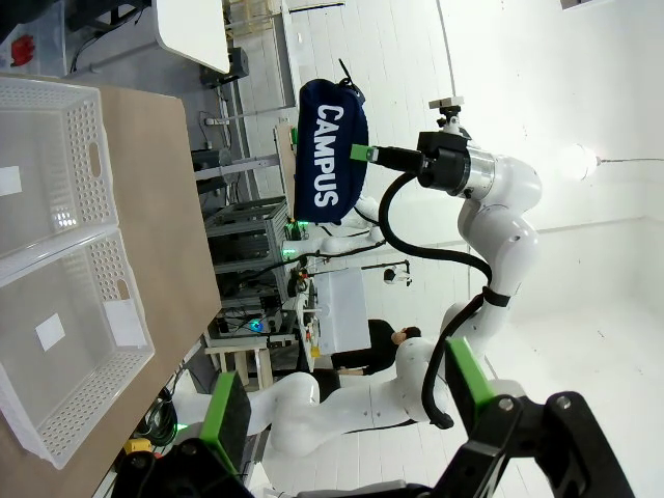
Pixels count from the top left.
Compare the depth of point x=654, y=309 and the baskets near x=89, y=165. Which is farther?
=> Point x=654, y=309 is the more distant one.
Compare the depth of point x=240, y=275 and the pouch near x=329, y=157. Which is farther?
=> Point x=240, y=275 is the more distant one.
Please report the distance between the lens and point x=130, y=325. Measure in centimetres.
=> Point x=130, y=325 sits about 53.9 cm away.
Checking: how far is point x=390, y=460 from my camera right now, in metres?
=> 2.812 m or so.
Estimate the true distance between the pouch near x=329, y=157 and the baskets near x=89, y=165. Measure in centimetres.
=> Roughly 35.8 cm.
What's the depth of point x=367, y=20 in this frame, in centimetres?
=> Somewhere near 367.1 cm.
